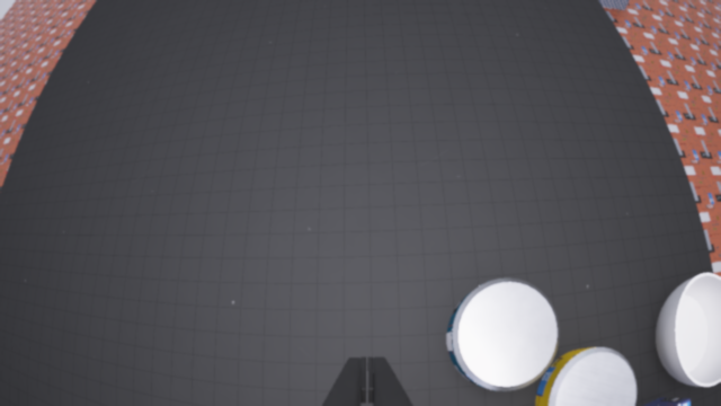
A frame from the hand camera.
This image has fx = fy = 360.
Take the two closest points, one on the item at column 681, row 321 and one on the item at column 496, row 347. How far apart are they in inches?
4.4 in
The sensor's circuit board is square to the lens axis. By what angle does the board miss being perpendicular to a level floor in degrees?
66 deg
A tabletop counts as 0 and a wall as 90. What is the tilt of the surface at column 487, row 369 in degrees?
0 deg
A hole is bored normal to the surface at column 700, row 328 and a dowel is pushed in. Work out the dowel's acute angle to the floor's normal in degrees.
0 deg
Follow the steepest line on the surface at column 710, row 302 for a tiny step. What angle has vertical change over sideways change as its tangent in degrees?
67 deg
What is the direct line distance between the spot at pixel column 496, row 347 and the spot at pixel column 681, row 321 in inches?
8.4 in
